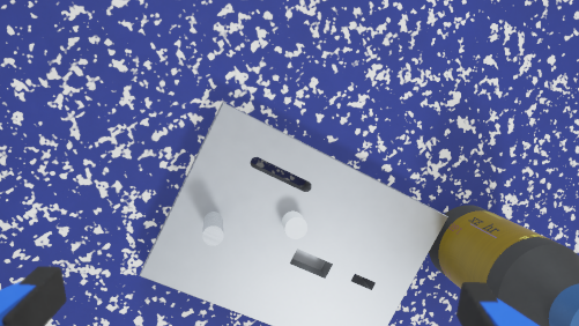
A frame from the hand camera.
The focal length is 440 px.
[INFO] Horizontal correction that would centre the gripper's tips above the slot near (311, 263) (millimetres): 73 millimeters
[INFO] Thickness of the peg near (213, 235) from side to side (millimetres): 11 millimeters
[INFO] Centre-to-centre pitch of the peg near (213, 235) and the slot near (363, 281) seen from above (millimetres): 106 millimeters
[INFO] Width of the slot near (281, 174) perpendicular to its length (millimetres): 7 millimeters
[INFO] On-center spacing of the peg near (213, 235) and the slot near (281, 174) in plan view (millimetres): 49 millimeters
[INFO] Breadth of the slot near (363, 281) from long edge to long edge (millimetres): 6 millimeters
